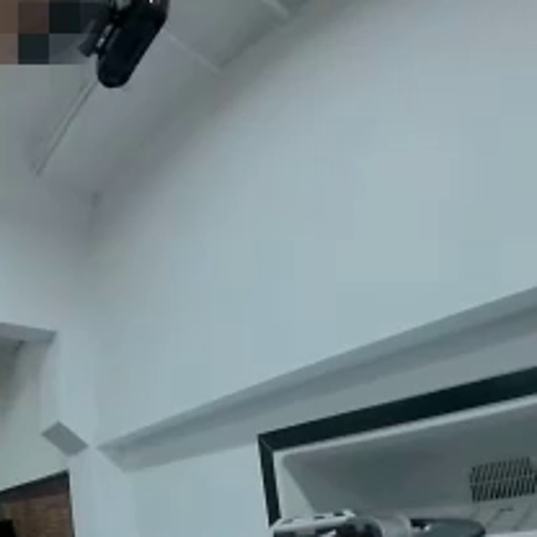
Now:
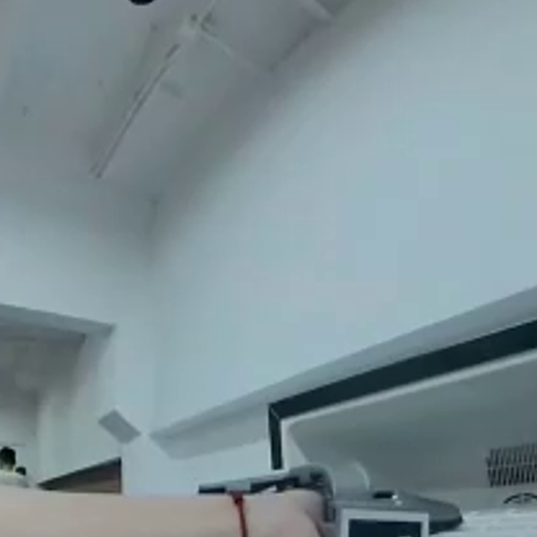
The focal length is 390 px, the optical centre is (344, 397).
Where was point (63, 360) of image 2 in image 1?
[0, 368]
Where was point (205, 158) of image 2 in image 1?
[151, 156]
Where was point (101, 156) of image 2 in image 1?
[42, 152]
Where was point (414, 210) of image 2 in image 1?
[374, 218]
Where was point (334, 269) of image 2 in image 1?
[292, 276]
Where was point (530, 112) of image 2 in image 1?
[492, 124]
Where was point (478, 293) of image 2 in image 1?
[441, 303]
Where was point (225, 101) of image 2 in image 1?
[174, 97]
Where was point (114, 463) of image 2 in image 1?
[61, 476]
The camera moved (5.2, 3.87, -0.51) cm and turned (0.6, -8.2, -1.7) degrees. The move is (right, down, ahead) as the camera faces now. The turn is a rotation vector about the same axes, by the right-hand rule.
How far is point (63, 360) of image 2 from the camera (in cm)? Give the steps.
Same point in image 1: (0, 368)
Lens distortion: too large to triangulate
Depth ≈ 398.9 cm
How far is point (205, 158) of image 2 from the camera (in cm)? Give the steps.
Same point in image 1: (151, 156)
Lens distortion: too large to triangulate
Depth ≈ 201.6 cm
